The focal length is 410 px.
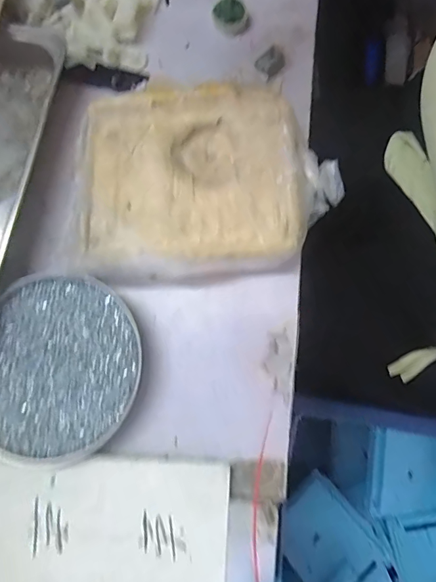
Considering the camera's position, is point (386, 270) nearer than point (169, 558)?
No

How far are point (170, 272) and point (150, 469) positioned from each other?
148 mm

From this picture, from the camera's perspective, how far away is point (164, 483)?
0.329m

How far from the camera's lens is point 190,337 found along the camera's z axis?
34.4cm

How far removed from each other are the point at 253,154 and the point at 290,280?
112 millimetres

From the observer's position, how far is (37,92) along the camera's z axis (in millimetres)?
389

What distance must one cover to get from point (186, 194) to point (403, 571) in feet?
2.128

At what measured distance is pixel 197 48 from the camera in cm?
39.5

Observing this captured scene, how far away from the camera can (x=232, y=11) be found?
37.1cm

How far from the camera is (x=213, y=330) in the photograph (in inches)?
13.61

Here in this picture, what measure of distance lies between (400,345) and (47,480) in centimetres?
34.5

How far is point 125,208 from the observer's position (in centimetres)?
34.5

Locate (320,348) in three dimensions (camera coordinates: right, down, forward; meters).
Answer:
(0.112, 0.061, 0.446)

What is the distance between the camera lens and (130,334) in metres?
0.337

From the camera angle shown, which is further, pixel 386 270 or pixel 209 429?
pixel 386 270

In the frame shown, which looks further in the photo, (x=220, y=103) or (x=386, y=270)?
(x=386, y=270)

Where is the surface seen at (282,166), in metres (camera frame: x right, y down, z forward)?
(0.053, -0.104, 0.330)

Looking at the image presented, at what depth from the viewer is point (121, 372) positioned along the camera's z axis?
1.096 ft

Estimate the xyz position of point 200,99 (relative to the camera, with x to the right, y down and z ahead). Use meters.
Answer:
(-0.015, -0.165, 0.340)

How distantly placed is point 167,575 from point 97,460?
0.094m

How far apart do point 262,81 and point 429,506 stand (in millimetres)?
688
